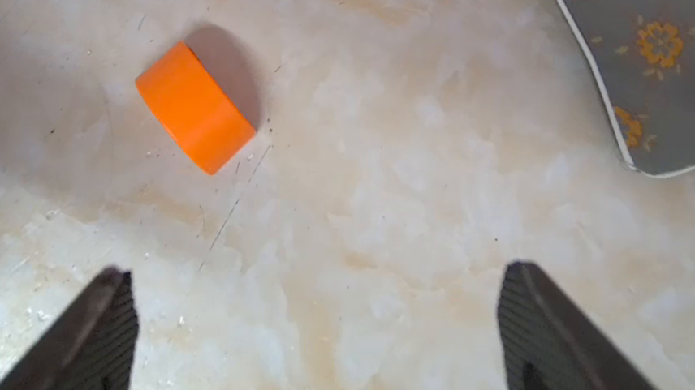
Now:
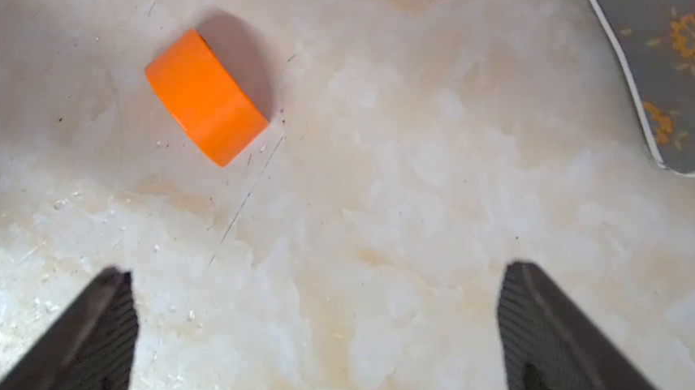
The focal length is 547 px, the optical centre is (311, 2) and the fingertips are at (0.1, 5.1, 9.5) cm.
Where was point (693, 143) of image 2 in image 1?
[661, 146]
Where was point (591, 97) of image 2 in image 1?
[565, 103]
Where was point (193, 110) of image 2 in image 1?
[183, 120]
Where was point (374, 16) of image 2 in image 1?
[357, 28]
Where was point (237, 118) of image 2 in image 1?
[225, 128]
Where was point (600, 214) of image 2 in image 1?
[575, 215]
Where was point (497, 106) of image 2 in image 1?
[476, 113]
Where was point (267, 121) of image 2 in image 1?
[255, 130]
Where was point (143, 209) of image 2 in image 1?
[133, 218]
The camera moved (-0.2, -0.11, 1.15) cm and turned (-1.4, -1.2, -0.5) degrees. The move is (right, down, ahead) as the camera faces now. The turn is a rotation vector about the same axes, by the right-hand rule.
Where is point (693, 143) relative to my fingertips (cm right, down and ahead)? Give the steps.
Match in image 1: (661, 146)
Lens distortion: small
With the camera's turn undone = (661, 146) rotated by (1.4, 1.2, 0.5) degrees = (674, 137)
Disparity in x = 674 - 693 = -19 px
Pixels from centre = 674 - 311 = 363 px
Depth = (focal length * move right - pixels from centre * move ahead) / disparity = (547 * (-0.2) - 363 * 1.15) / (-19) = (-109.4 - 417.45) / (-19) = -526.85 / (-19) = 27.7 cm
Right of the camera ~ 19.4 cm
Down from the camera ~ 6.7 cm
Offset = (right, down, depth) - fingertips = (19.4, 6.7, 27.7) - (0.1, 5.1, 9.5) = (19.3, 1.6, 18.2) cm
Would the fingertips close on that exact spot? no
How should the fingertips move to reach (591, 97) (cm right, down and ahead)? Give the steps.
Match in image 1: (565, 103)
Lens distortion: small
With the camera's turn undone = (565, 103) rotated by (1.4, 1.2, 0.5) degrees = (577, 92)
Disparity in x = 577 - 591 = -14 px
Pixels from centre = 577 - 311 = 266 px
Depth = (focal length * move right - pixels from centre * move ahead) / disparity = (547 * (-0.2) - 266 * 1.15) / (-14) = (-109.4 - 305.9) / (-14) = -415.3 / (-14) = 29.7 cm
Right of the camera ~ 15.2 cm
Down from the camera ~ 4.8 cm
Offset = (right, down, depth) - fingertips = (15.2, 4.8, 29.7) - (0.1, 5.1, 9.5) = (15.1, -0.3, 20.2) cm
Would the fingertips close on that exact spot? no
